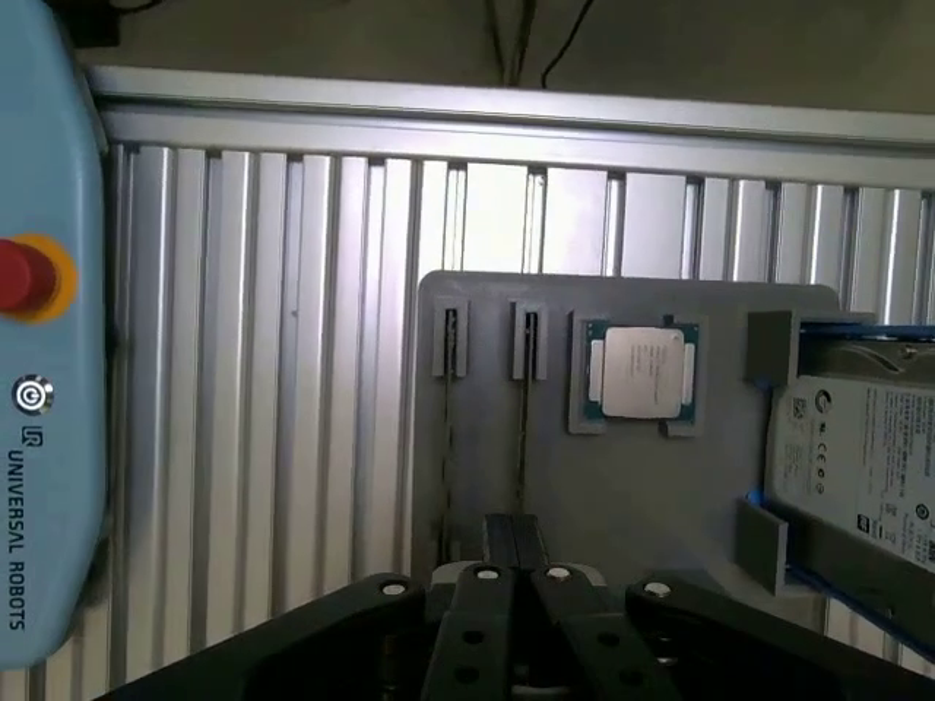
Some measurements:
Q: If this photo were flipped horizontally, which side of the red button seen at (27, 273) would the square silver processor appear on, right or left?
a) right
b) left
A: b)
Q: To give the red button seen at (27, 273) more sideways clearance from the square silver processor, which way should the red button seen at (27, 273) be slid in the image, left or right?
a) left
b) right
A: a)
